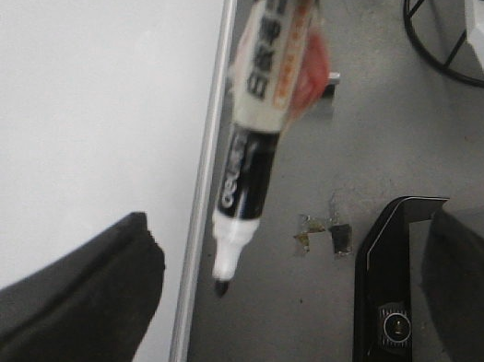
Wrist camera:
tool tip to the marker, distance please
Report lengths in centimetres. A rough figure will do.
Answer: 7 centimetres
tool tip to the whiteboard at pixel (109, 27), distance please
Report lengths in centimetres. A rough figure will do.
Answer: 27 centimetres
